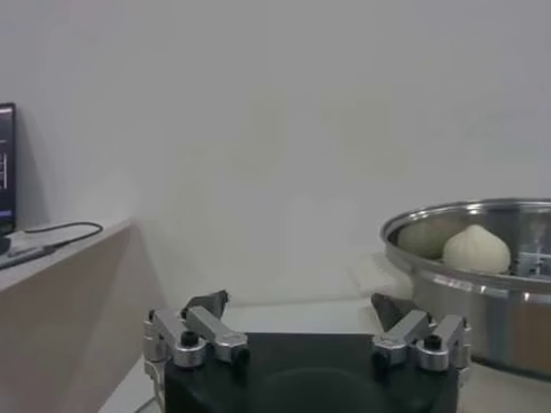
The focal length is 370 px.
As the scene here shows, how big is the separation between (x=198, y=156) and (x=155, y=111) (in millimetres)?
121

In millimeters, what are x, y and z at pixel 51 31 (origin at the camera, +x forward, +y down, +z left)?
(741, -346, 445)

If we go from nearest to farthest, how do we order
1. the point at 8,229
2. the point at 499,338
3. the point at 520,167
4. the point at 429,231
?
the point at 499,338 < the point at 429,231 < the point at 520,167 < the point at 8,229

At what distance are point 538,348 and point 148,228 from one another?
0.683 metres

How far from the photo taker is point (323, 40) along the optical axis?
26.55 inches

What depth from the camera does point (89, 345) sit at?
2.705ft

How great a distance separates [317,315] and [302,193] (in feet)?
0.757

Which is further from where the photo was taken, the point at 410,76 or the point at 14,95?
the point at 14,95

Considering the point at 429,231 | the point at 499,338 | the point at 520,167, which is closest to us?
the point at 499,338

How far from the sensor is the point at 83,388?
848 mm

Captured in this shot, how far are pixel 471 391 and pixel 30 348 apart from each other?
0.920 m

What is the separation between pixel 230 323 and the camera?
693 mm

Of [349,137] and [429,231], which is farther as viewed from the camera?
[349,137]

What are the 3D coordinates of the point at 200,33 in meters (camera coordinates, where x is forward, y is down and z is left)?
(0.701, -0.327, 0.142)

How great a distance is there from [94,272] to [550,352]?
2.605 ft

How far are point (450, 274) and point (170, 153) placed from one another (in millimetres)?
595

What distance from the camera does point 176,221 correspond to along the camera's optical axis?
75.4cm

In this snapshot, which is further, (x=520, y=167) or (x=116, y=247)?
(x=116, y=247)

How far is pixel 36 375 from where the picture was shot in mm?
855

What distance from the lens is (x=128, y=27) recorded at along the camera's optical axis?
2.354 ft

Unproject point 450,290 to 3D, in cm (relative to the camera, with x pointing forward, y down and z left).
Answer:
(27.9, 6.4, -13.5)

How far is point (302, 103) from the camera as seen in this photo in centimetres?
69.3

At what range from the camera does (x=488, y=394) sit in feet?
0.904
